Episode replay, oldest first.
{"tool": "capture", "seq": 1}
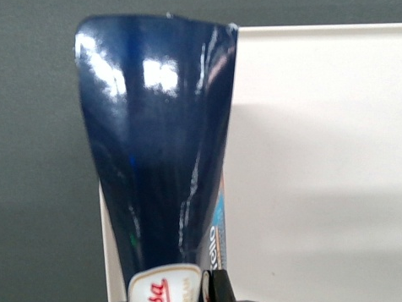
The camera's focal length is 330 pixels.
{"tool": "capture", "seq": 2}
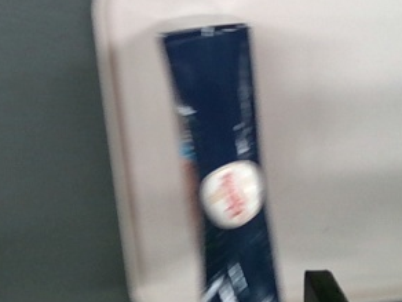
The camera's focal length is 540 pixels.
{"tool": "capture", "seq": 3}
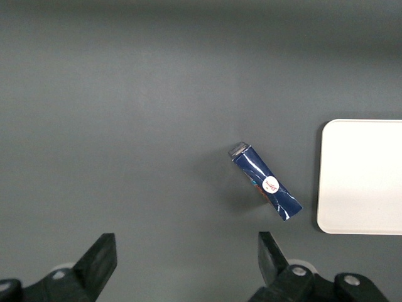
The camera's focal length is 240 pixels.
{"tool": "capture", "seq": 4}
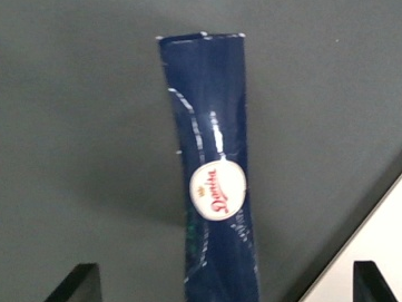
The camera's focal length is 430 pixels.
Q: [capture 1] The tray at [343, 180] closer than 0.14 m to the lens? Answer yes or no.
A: No.
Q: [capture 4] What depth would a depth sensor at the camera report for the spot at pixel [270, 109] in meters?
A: 0.314
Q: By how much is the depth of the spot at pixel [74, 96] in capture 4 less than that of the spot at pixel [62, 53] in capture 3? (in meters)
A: 0.219
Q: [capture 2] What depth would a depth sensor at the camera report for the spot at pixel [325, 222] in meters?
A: 0.375
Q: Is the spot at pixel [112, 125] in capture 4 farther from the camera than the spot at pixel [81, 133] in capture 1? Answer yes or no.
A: Yes.
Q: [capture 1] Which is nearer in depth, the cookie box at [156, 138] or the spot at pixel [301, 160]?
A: cookie box at [156, 138]
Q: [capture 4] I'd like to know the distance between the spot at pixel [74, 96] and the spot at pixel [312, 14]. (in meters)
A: 0.178
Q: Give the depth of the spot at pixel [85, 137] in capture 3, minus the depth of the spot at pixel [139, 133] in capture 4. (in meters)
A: 0.237
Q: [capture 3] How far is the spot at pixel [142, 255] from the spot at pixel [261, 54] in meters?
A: 0.547
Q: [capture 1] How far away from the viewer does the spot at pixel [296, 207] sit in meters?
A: 0.264
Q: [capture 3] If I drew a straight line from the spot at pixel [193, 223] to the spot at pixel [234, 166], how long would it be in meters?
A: 0.169
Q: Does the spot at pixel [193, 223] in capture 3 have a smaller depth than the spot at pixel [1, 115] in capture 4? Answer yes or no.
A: No.
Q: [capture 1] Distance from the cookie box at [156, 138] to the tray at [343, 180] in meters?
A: 0.210
